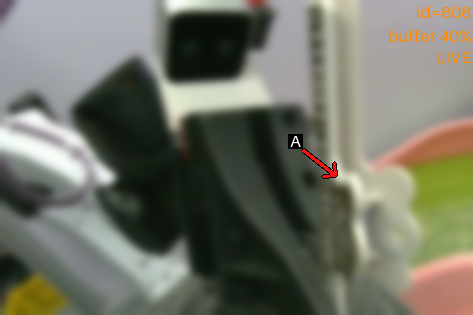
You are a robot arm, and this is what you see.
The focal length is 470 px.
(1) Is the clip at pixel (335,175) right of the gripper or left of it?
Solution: right
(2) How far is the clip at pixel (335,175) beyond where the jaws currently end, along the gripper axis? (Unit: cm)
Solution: approximately 3.4 centimeters
